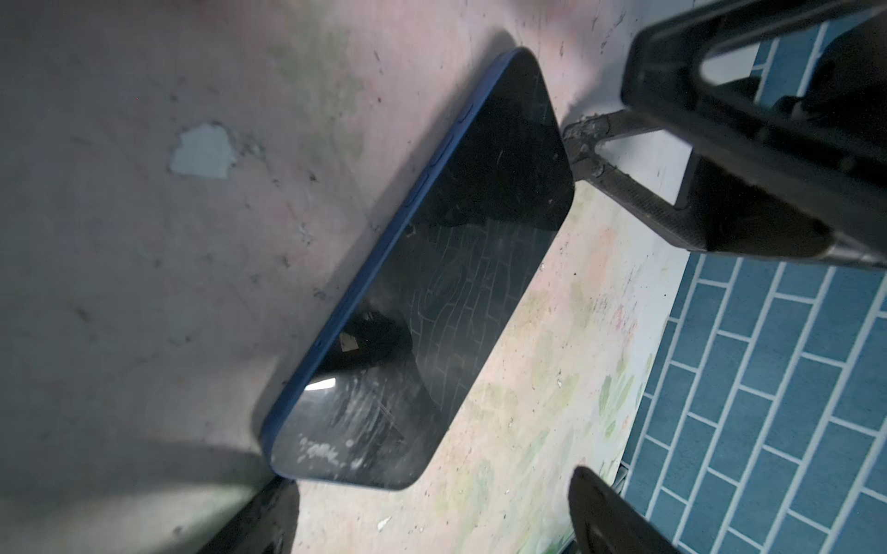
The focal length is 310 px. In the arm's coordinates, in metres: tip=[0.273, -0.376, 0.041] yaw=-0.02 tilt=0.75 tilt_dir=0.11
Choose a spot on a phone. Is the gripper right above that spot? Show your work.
Phone: pixel (361, 414)
Where the gripper would land: (382, 436)
Gap right in the image ~ -0.007 m
Gap up in the image ~ 0.013 m
Image right, in the arm's axes = (cos(yaw), sin(yaw)) = (cos(-0.02), sin(-0.02)) = (1.000, -0.020)
Image up, in the arm's axes = (-sin(yaw), cos(yaw)) = (0.020, 1.000)
Move = gap right * image right + gap up * image up = -0.007 * (1.000, -0.020) + 0.013 * (0.020, 1.000) = (-0.007, 0.013) m
Target = tip + move = (0.273, -0.376) + (-0.007, 0.013) = (0.266, -0.363) m
Distance to move = sqrt((-0.007)**2 + 0.013**2) = 0.015 m
Lined up (within 0.02 m)? 0.015 < 0.02, so yes
